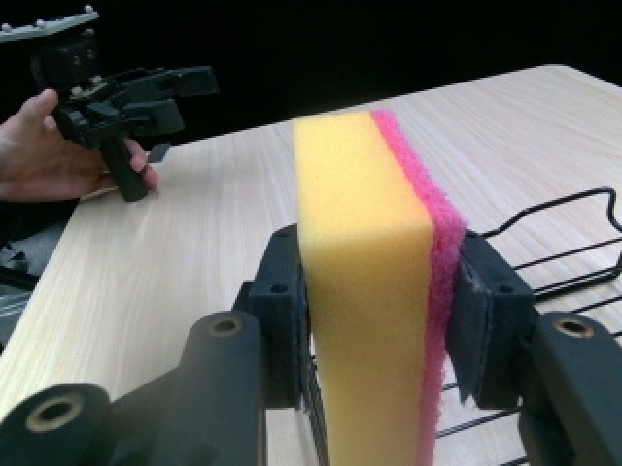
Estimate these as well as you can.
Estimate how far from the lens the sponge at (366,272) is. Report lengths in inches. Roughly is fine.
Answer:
~3 in.
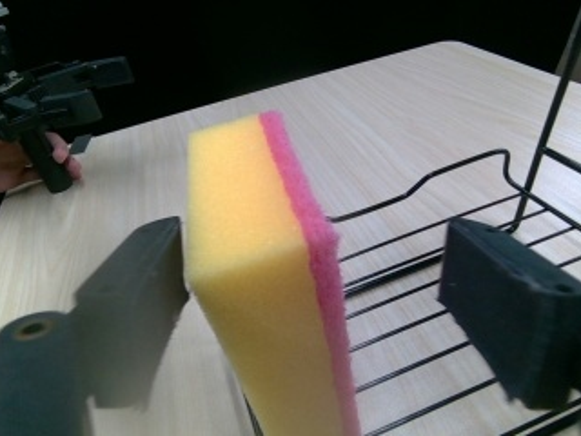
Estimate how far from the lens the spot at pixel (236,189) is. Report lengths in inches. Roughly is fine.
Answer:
~3 in.
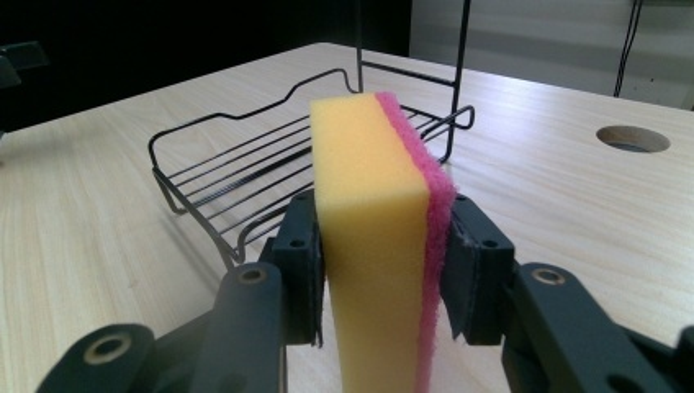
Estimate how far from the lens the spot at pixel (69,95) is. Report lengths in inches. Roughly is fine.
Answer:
~29 in.
